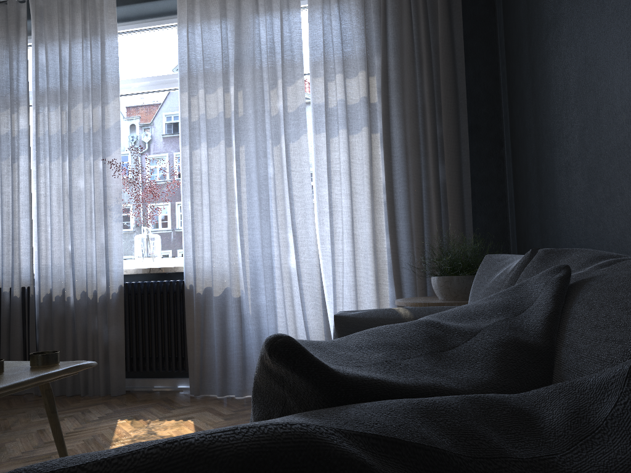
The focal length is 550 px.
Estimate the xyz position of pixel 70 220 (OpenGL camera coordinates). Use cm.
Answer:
(-165, 16, -368)

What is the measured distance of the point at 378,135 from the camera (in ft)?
10.8

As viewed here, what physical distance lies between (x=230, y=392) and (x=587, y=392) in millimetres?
3216

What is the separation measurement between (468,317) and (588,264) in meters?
0.33

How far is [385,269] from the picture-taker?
325cm

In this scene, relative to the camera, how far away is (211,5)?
3.59 metres

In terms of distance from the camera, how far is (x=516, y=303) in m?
0.72

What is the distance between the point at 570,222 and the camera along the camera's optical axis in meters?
1.98

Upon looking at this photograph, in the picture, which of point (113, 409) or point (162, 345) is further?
point (162, 345)

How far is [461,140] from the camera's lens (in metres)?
3.23

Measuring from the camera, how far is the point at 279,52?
350 centimetres

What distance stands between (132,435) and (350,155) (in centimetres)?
196

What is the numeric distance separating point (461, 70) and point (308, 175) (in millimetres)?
1108

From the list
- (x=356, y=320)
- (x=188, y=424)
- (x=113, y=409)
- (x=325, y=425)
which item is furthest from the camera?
(x=113, y=409)

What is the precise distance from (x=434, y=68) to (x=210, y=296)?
78.1 inches

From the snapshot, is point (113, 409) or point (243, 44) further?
point (243, 44)

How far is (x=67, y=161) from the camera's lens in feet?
12.2

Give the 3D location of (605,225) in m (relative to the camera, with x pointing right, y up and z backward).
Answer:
(0.85, 0.06, -1.60)

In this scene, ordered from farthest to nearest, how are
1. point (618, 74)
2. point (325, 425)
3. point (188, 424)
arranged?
point (188, 424) → point (618, 74) → point (325, 425)

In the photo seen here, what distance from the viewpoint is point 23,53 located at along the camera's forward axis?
12.8ft

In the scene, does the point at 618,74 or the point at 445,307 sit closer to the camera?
the point at 618,74

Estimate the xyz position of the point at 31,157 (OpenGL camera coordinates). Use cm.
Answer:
(-221, 68, -425)

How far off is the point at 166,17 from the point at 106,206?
1.51m
